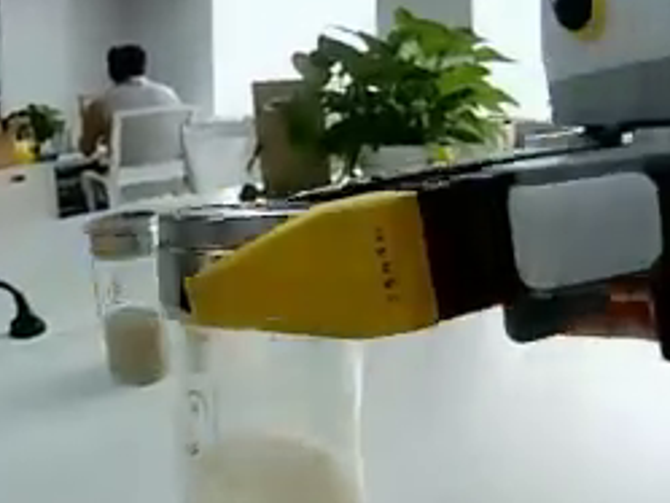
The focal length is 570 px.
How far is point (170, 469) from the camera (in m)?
0.324
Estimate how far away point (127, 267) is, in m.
0.392
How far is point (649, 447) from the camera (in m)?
0.309
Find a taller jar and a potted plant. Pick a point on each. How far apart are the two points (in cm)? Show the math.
Taller jar: at (270, 407), depth ~ 13.0 cm
Potted plant: at (402, 103), depth ~ 84.2 cm
Gap across the image ~ 40.4 cm
Depth gap = 84.2 - 13.0 = 71.2 cm
Distance = sqrt(gap across the image**2 + depth gap**2) = sqrt(40.4**2 + 71.2**2) = 81.9 cm
